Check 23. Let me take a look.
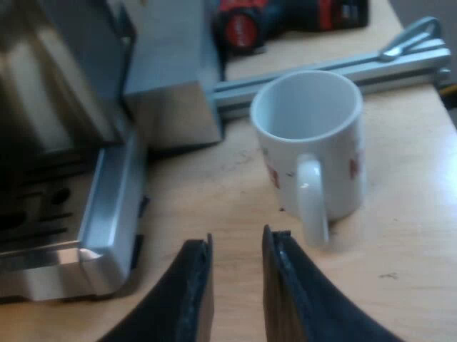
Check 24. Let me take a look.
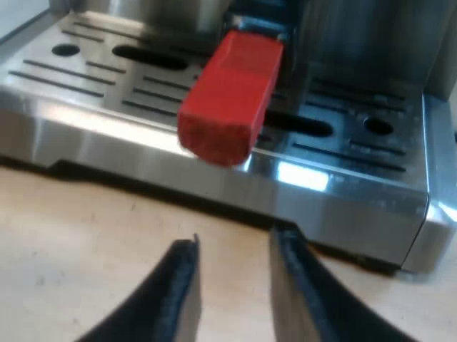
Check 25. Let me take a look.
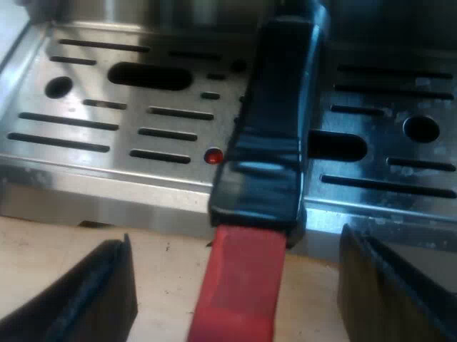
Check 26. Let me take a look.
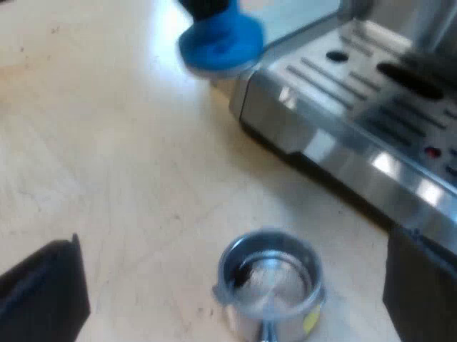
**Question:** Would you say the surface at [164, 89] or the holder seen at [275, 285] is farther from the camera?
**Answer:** the surface at [164, 89]

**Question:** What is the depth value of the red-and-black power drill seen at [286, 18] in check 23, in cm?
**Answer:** 55.2 cm

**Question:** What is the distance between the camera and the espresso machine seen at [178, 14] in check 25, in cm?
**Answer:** 28.4 cm

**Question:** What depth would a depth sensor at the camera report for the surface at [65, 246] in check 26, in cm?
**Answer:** 9.5 cm

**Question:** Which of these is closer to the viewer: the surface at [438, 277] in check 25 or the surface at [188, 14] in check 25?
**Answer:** the surface at [438, 277] in check 25

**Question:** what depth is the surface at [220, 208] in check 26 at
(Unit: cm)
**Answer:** 32.5 cm

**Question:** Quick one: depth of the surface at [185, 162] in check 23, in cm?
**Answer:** 45.6 cm

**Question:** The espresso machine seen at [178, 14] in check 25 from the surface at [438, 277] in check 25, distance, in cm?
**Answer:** 21.9 cm

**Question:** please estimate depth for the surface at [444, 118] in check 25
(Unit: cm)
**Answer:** 24.2 cm

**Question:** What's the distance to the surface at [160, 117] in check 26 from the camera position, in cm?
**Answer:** 39.6 cm

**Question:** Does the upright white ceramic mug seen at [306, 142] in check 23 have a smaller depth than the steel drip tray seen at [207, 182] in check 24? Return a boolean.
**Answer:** false

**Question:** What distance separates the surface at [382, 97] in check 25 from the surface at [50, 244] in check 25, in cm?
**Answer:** 23.0 cm

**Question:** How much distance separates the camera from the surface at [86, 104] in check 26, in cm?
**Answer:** 40.9 cm

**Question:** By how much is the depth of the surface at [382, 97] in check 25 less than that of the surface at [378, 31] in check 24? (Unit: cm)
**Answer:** 4.8 cm

